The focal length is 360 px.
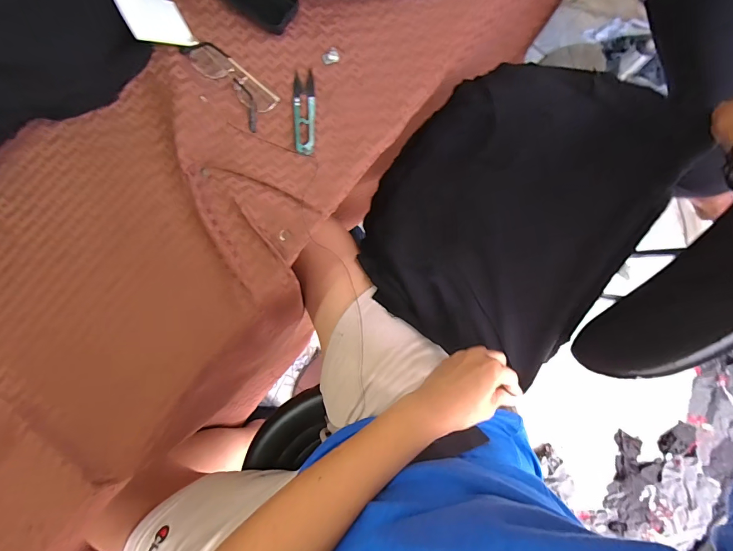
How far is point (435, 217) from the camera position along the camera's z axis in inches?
19.48

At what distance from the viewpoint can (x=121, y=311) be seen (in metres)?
0.409

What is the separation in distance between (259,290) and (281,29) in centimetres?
30.6

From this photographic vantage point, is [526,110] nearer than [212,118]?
No

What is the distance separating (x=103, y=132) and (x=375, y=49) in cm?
33.5

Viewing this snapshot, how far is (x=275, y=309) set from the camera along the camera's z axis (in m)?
0.428

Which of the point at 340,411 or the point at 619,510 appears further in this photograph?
the point at 619,510

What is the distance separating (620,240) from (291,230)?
412mm

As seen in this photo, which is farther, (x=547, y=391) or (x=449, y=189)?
(x=547, y=391)

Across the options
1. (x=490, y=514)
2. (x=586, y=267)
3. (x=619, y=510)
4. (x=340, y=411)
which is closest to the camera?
(x=490, y=514)

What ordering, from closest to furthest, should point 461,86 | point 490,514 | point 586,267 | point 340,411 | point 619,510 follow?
point 490,514 < point 586,267 < point 340,411 < point 461,86 < point 619,510

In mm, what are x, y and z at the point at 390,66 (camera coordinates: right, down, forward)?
(28, -247, 430)

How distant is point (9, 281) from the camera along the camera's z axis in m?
0.411

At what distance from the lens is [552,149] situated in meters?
0.488

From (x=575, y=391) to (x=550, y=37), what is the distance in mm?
1017

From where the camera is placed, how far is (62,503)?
369 mm

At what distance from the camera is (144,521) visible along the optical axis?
0.495 m

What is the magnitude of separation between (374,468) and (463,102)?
509mm

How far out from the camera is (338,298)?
0.512 m

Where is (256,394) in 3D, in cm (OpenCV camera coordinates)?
(-25.5, 27.5, 84.4)

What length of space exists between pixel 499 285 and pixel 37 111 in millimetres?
592

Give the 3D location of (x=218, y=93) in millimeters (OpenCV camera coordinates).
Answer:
(-172, -211, 423)

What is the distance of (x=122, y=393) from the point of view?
0.399 metres
